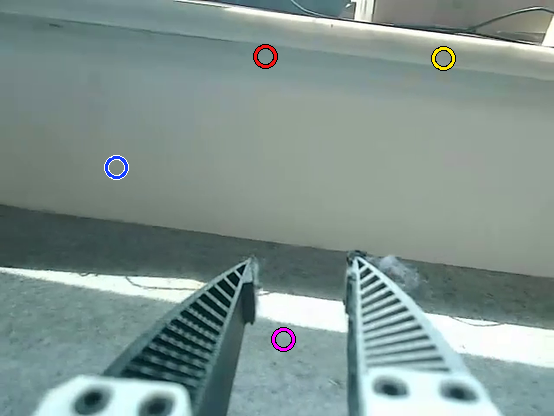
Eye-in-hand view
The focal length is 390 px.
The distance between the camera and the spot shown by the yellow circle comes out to 41.7cm.
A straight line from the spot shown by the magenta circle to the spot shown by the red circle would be 30.5cm long.
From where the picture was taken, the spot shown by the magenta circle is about 36.1cm away.
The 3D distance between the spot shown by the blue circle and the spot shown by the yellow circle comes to 40.9cm.
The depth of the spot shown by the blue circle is 50.6cm.
